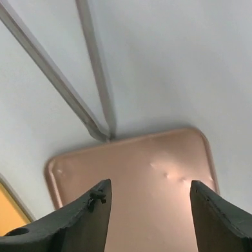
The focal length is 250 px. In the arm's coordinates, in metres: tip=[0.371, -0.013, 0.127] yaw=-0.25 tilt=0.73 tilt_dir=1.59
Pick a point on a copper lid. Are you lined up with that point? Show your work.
Copper lid: pixel (137, 213)
Spot straight below the gripper: (177, 153)
Gap right in the picture ≈ -0.044 m
Gap up in the picture ≈ -0.069 m
Picture right, in the arm's axes = (cos(yaw), sin(yaw)) = (cos(-0.25), sin(-0.25)) = (0.969, -0.247)
Picture up, in the arm's axes = (-sin(yaw), cos(yaw)) = (0.247, 0.969)
Move = gap right × picture right + gap up × picture up = -0.044 × (0.969, -0.247) + (-0.069) × (0.247, 0.969) = (-0.060, -0.056) m
New position = tip + move = (0.371, -0.013) + (-0.060, -0.056) = (0.311, -0.069) m
Length of the move = √((-0.060)² + (-0.056)²) = 0.082 m
Lined up (within 0.02 m)? 0.082 ≥ 0.02, so no
